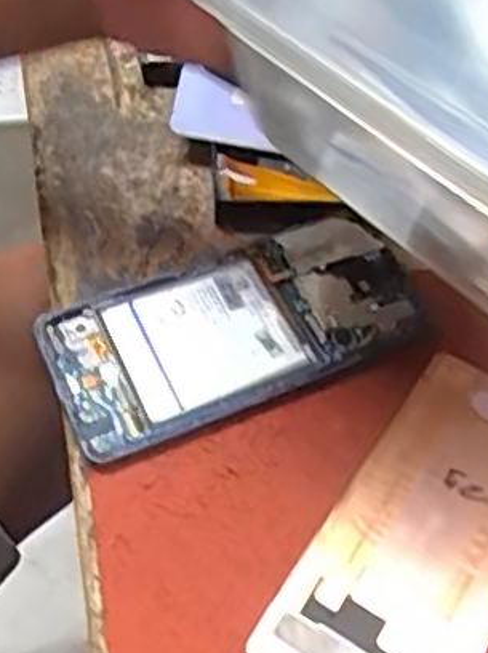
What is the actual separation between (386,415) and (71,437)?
0.421 ft

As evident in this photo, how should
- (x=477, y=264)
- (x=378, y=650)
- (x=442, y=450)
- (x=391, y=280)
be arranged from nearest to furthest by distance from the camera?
(x=477, y=264) → (x=378, y=650) → (x=442, y=450) → (x=391, y=280)

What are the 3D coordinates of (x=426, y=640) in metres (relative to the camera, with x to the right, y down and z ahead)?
(0.064, 0.110, 0.317)

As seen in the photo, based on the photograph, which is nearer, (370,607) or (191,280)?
(370,607)

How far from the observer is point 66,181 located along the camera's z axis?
440 mm

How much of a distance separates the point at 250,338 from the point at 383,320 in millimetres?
58

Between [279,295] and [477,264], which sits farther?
[279,295]

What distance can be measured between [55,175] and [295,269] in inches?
5.18

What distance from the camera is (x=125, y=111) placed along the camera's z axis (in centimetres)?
47.1

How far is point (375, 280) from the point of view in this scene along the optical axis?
1.315 feet

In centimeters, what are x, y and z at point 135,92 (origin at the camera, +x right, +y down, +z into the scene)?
(-5.8, -12.4, 47.8)

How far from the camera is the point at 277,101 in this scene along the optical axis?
0.967 ft

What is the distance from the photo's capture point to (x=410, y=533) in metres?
0.344

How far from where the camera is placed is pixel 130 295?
1.276ft

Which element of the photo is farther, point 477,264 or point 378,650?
point 378,650

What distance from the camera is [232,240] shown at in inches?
16.69

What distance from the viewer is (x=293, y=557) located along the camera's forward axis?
33.5cm

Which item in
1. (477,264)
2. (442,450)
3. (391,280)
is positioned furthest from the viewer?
(391,280)

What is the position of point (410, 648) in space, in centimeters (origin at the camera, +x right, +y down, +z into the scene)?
(5.8, 11.3, 31.5)

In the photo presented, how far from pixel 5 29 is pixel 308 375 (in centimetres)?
17.9

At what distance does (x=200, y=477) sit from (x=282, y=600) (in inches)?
2.25

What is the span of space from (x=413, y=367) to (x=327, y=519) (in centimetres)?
7.7

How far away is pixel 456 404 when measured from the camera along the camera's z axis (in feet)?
1.231
